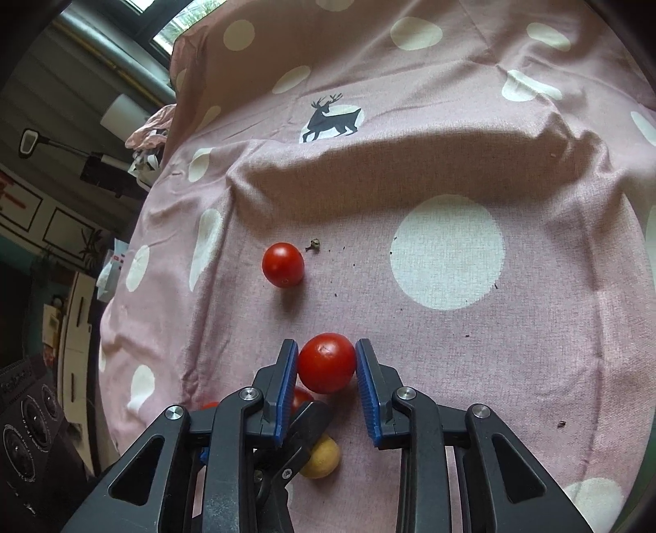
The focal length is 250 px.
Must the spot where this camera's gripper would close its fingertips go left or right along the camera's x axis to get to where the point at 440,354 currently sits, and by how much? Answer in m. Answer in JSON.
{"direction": "right", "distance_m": 0.055}

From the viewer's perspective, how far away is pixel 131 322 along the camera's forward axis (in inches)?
9.93

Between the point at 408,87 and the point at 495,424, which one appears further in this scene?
the point at 408,87

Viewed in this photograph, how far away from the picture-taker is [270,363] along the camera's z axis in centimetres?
15.3

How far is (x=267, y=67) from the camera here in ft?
0.998

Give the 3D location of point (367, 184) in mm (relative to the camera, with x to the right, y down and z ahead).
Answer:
(26, -63, 154)

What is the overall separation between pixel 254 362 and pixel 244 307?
42 millimetres

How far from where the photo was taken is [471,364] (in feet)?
0.341

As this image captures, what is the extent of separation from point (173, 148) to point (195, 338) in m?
0.493

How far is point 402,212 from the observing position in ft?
0.488

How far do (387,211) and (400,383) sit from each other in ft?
0.350

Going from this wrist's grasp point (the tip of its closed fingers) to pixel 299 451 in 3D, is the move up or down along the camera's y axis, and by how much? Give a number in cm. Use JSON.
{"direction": "down", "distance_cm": 3.0}

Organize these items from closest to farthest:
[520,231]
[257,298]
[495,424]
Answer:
[495,424] → [520,231] → [257,298]

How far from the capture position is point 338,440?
0.119 meters

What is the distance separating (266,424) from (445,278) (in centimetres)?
11.0

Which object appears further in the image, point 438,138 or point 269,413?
point 438,138

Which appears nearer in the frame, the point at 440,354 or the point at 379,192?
the point at 440,354

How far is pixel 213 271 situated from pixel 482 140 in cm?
19.8

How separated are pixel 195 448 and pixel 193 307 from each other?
0.117 metres

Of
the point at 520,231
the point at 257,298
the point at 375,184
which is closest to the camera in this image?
the point at 520,231

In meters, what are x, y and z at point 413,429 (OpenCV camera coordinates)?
(0.025, 0.043, 0.062)

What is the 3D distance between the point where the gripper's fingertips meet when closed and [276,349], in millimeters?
44

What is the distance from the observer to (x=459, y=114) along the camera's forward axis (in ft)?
0.479

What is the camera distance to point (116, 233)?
61.29 inches

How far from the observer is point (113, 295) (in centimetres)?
69.9

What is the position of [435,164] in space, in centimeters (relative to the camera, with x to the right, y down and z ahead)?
(6.5, -7.0, 13.0)

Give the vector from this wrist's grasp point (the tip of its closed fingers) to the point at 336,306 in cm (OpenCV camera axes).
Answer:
(0.5, -2.2, 2.0)
